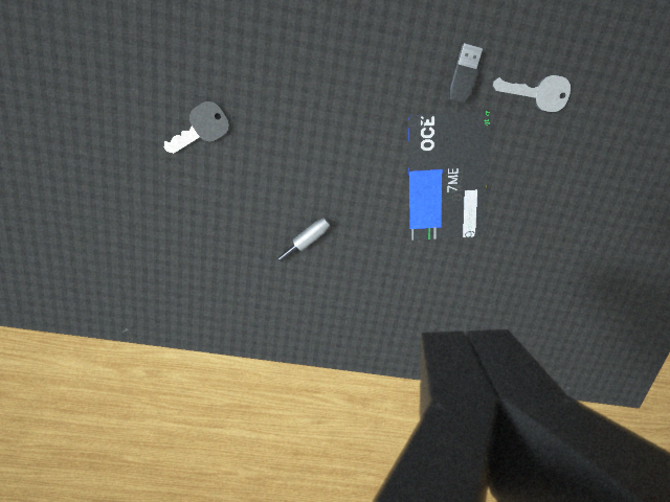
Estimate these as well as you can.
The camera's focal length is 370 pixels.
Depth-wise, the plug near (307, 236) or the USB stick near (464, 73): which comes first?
the USB stick

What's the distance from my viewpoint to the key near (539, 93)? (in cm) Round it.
23 cm

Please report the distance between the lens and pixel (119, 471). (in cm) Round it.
142 cm

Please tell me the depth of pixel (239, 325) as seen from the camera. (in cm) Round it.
30 cm

